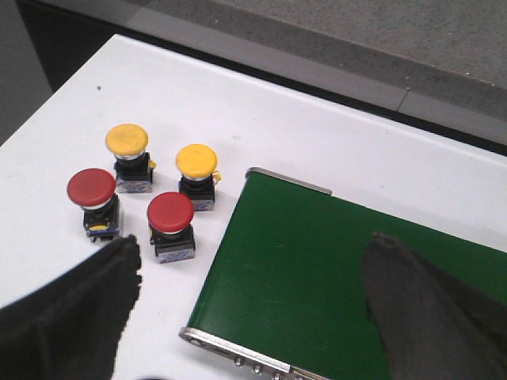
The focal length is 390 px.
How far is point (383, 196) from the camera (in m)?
0.445
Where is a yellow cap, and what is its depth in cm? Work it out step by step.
Position in the image: (127, 138)
Endpoints: (106, 139), (147, 139)
Span in the image = 147 - 106 = 41 px
Actual span ≈ 3.7 cm
Distance from the camera = focal length * actual span / span in the image = 390 * 3.7 / 41 = 35.2 cm
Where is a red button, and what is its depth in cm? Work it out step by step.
Position in the image: (171, 209)
Endpoints: (147, 212), (193, 212)
Span in the image = 193 - 147 = 46 px
Actual span ≈ 3.7 cm
Distance from the camera = focal length * actual span / span in the image = 390 * 3.7 / 46 = 31.4 cm
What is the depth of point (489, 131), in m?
0.500
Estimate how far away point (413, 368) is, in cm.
8.6
